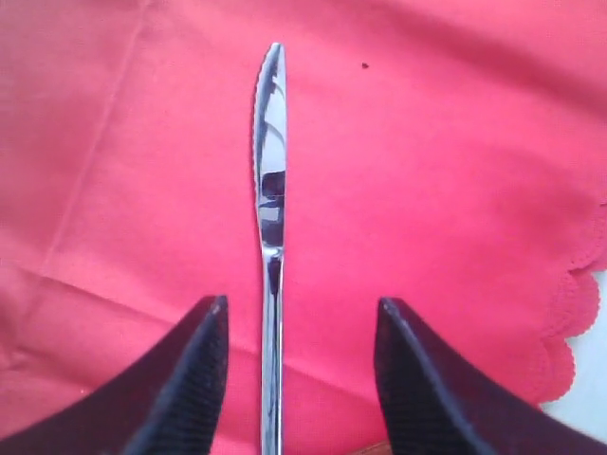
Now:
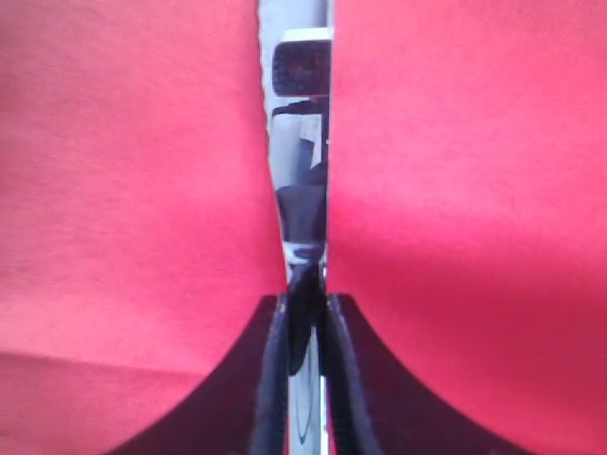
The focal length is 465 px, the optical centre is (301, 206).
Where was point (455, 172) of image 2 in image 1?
[344, 220]
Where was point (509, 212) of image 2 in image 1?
[373, 245]
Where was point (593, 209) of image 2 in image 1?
[417, 246]
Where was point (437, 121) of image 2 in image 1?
[335, 191]
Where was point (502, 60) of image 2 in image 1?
[368, 163]
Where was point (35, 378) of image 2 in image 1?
[79, 330]
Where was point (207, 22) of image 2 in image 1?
[217, 129]
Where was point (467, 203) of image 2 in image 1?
[350, 237]
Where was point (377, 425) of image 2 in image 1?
on the gripper
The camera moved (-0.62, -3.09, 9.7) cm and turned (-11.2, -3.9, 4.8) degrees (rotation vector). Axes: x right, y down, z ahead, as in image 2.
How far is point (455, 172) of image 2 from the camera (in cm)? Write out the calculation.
In image 1: (344, 220)
Lens distortion: small
Corrected for the turn = (344, 220) rotated by (11.2, 3.9, -4.8) degrees = (374, 123)
Shift in x = 374 - 455 = -81 px
Pixels from centre = 374 - 301 = 73 px
Depth = (focal length * move right - pixels from centre * move ahead) / shift = (465 * (-0.62) - 73 * 9.7) / (-81) = (-288.3 - 708.1) / (-81) = -996.4 / (-81) = 12.3 cm
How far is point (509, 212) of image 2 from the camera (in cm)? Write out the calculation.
In image 1: (373, 245)
Lens distortion: small
Corrected for the turn = (373, 245) rotated by (11.2, 3.9, -4.8) degrees = (405, 146)
Shift in x = 405 - 509 = -104 px
Pixels from centre = 405 - 301 = 104 px
Depth = (focal length * move right - pixels from centre * move ahead) / shift = (465 * (-0.62) - 104 * 9.7) / (-104) = (-288.3 - 1008.8) / (-104) = -1297.1 / (-104) = 12.5 cm
